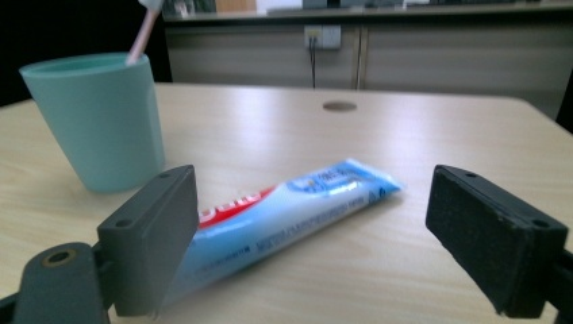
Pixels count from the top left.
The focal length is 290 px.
Give the depth of the spot at (x=229, y=255) relative to the camera. Give it in inches. Just the number.
Answer: 6.0
Tell me the distance from the camera to the spot at (x=270, y=66). Give it in inches. Just the number.
Answer: 58.1
Order the spot at (x=445, y=72) and the spot at (x=549, y=165) by distance to the camera: which is closest?
Answer: spot at (x=549, y=165)
Ranking the spot at (x=104, y=166) and the spot at (x=308, y=288) by distance from the camera, which comes out farther?
Answer: spot at (x=104, y=166)
What's the as-the-crow-flies distance from the spot at (x=308, y=288) to the spot at (x=137, y=162), in inches? Just the number.
Answer: 6.9
depth of the spot at (x=137, y=162)
Give it in inches. Just the number.
Answer: 9.6
how far the spot at (x=104, y=166) from the spot at (x=445, y=72)
Give it in inches. Just the number.
Answer: 55.8
